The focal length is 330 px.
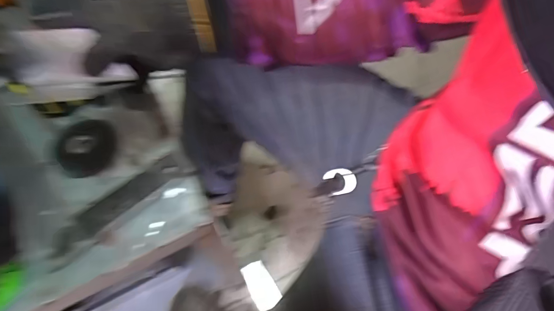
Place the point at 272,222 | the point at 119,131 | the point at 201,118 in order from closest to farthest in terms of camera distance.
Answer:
the point at 119,131, the point at 201,118, the point at 272,222

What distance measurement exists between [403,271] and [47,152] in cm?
45.7

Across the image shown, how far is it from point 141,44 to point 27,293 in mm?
297

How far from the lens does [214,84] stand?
0.473 metres

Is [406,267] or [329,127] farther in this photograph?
[329,127]

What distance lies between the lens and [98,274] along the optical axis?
365 millimetres

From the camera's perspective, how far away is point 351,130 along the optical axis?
1.419 feet

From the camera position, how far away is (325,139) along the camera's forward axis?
17.21 inches

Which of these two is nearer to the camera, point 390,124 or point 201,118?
point 390,124

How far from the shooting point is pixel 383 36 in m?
0.366

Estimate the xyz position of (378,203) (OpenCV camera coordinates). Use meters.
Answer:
(0.108, 0.050, 0.349)

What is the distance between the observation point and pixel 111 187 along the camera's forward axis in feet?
1.353

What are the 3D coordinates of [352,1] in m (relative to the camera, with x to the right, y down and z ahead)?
(0.077, -0.158, 0.338)

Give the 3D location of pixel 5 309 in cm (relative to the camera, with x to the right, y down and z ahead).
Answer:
(-29.1, 16.6, 35.3)

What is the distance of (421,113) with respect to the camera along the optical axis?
352mm

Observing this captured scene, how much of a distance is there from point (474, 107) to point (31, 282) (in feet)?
1.589

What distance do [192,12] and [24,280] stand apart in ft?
1.133

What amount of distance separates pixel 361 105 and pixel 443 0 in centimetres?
16.0

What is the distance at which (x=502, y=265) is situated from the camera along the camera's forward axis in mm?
237

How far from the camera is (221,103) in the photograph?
49.5 centimetres

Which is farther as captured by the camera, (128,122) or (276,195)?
(276,195)

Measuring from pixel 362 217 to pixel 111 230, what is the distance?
292 millimetres

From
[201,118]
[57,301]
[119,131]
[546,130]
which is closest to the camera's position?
[546,130]
